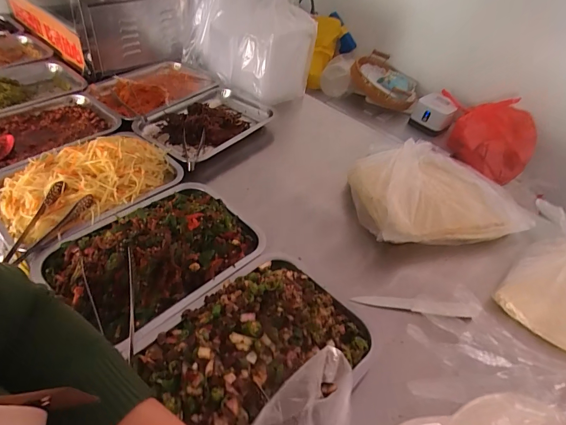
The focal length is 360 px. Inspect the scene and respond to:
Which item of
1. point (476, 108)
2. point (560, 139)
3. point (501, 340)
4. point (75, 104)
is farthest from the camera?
point (560, 139)

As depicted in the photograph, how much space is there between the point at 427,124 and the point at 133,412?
1328mm

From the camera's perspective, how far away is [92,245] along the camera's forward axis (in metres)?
0.489

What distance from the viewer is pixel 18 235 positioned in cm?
50.8

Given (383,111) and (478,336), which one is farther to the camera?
(383,111)

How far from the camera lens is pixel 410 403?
46.2cm

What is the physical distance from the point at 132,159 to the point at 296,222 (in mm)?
312

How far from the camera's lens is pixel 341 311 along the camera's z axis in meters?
0.520

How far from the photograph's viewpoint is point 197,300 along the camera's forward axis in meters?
0.484

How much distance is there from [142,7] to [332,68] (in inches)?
29.85

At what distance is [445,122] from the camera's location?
133.7 centimetres

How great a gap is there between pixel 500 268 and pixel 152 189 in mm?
618

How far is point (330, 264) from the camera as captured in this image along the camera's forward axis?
2.020 feet

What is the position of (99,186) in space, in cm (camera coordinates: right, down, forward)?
(-29.8, -4.2, 56.5)

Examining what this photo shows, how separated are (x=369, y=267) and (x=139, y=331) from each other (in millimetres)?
377

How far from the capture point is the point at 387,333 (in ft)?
1.728

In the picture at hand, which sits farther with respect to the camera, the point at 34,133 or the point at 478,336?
the point at 34,133

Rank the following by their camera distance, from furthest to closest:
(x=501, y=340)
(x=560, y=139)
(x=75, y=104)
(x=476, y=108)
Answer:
(x=560, y=139) > (x=476, y=108) > (x=75, y=104) > (x=501, y=340)

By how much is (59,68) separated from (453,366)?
3.202 ft

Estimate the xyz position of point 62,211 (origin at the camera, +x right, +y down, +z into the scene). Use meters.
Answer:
(-0.339, -0.001, 0.530)

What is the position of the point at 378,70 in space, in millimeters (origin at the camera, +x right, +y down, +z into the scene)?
(363, -549, 1445)

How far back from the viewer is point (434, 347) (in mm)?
519
